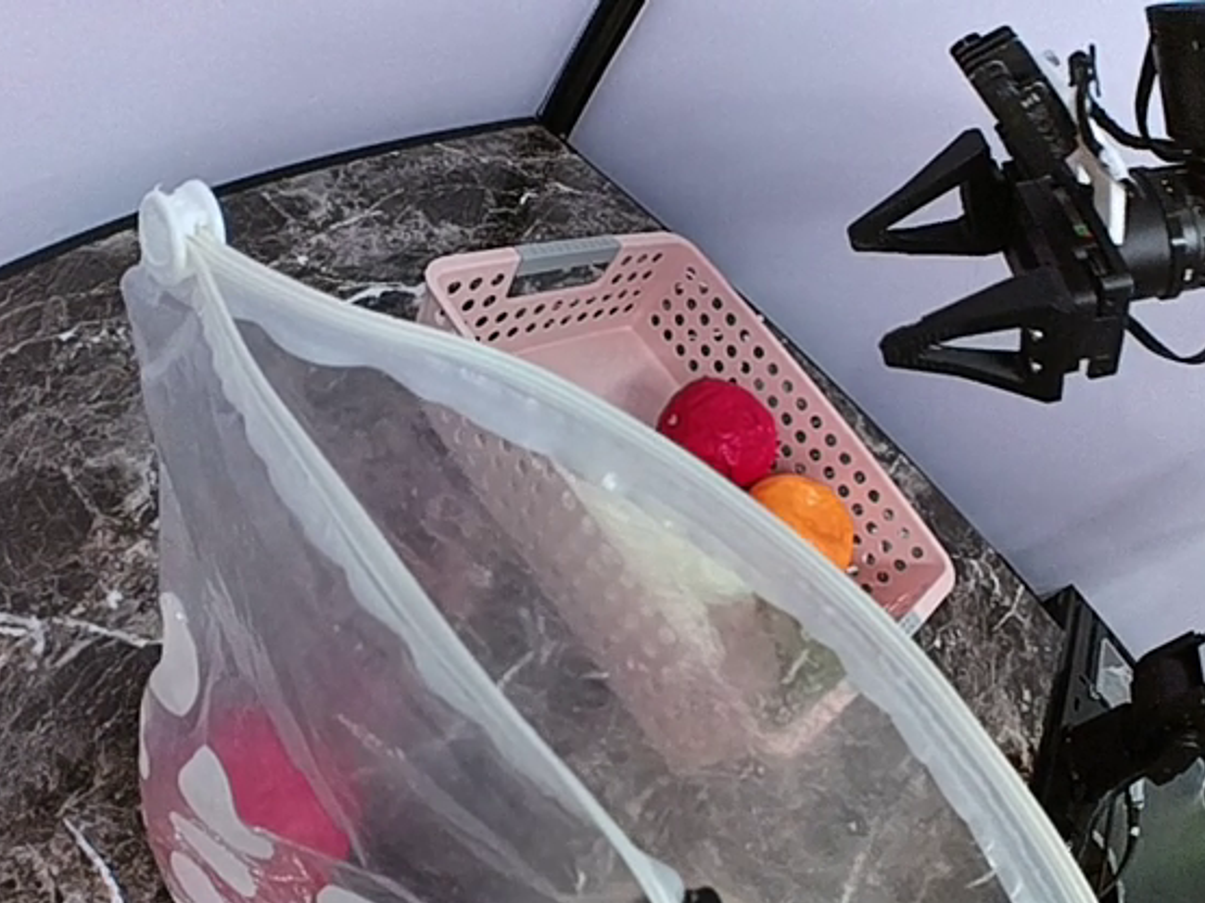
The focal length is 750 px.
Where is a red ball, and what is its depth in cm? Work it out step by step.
Pixel: (715, 417)
Endpoints: (677, 393), (774, 459)
Span in the image = sqrt((774 - 677)^2 + (459 - 393)^2) = 117 px
Physical span ≈ 7.0 cm
Distance = focal length * physical span / span in the image = 750 * 7.0 / 117 = 44.9 cm
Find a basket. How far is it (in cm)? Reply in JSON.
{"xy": [628, 315], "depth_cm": 51.8}
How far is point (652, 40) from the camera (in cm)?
62.5
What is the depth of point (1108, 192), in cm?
22.1
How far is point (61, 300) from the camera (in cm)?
31.4
